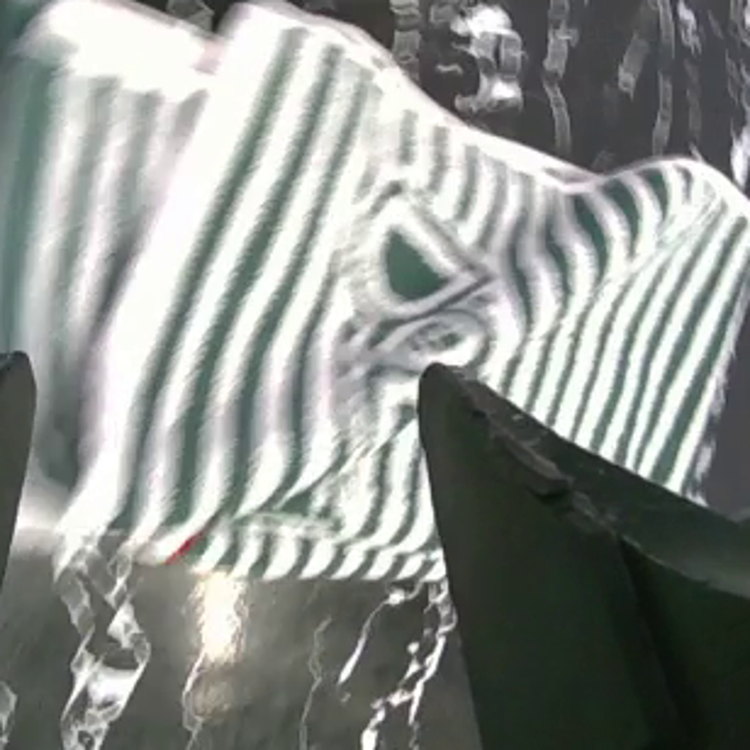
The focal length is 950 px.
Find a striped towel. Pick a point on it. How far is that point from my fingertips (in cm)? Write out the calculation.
Where the fingertips would meet: at (225, 385), depth ≈ 14.9 cm
Striped towel: at (237, 234), depth ≈ 30.5 cm
Ahead = object depth - fingertip depth = 30.5 - 14.9 = 15.6 cm
Right of the fingertips ≈ 0.2 cm
Down from the fingertips ≈ -2.8 cm
Straight-line distance = sqrt(ahead^2 + right^2 + down^2) = sqrt(15.6^2 + 0.2^2 + (-2.8)^2) = 15.9 cm
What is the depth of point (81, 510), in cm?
26.3
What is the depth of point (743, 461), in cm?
50.3
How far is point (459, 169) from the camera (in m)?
0.363
